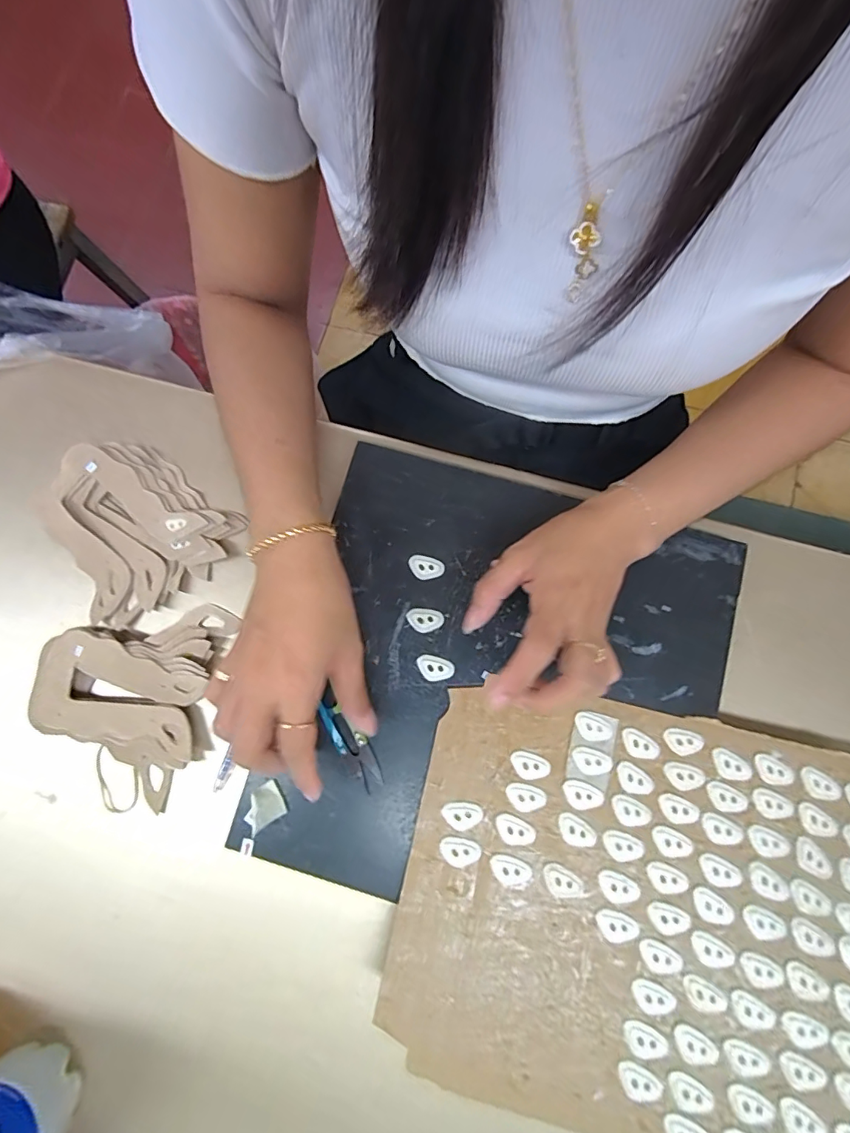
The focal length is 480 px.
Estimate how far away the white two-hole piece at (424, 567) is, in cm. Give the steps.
Edges: (408, 567), (445, 567)
Real size ≈ 2.7 cm
Apparent size = 445 - 408 = 37 px
Distance from the camera = focal length × real size / apparent size = 480 × 2.7 / 37 = 35.0 cm
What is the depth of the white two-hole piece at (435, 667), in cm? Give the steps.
Edges: (417, 668), (454, 668)
Real size ≈ 2.6 cm
Apparent size = 454 - 417 = 37 px
Distance from the camera = focal length × real size / apparent size = 480 × 2.6 / 37 = 33.7 cm
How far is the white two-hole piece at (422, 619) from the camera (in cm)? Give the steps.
Edges: (405, 617), (444, 621)
Real size ≈ 2.8 cm
Apparent size = √((444 - 405)² + (621 - 617)²) = 39 px
Distance from the camera = focal length × real size / apparent size = 480 × 2.8 / 39 = 34.5 cm
